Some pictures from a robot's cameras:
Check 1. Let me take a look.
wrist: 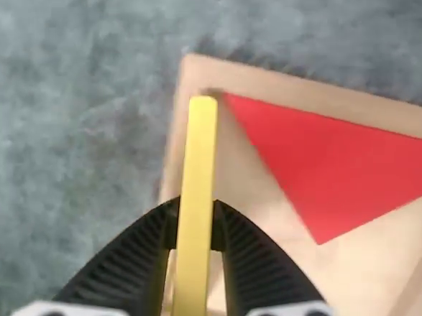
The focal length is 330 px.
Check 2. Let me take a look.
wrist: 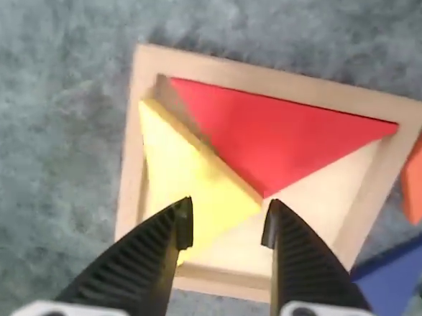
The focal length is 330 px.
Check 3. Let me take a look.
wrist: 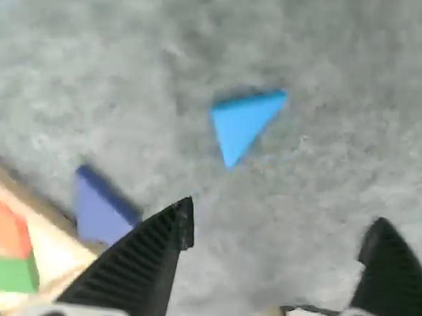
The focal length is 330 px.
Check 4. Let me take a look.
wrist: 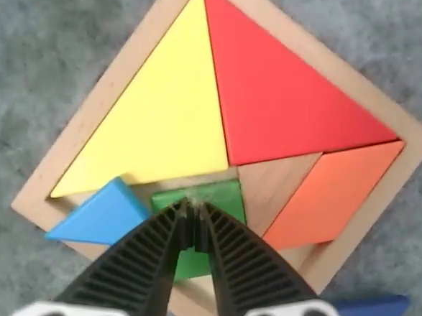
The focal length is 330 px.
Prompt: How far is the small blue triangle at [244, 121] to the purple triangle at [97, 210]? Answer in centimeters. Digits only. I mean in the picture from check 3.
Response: 9.6

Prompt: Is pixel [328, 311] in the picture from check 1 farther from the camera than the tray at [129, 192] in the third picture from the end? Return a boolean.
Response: false

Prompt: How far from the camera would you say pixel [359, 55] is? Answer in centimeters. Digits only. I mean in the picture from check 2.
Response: 13.5

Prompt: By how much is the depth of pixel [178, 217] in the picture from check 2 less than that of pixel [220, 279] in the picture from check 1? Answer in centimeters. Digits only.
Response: 3.6

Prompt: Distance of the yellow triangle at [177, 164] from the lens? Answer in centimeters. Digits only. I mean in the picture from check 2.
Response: 14.6

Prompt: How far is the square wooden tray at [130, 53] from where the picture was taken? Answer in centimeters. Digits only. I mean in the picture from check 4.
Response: 12.3

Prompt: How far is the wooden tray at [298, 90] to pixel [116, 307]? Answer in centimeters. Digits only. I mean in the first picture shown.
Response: 8.2

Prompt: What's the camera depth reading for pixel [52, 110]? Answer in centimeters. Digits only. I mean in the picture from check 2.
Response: 15.0

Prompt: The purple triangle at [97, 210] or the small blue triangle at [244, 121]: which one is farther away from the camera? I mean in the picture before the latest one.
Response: purple triangle

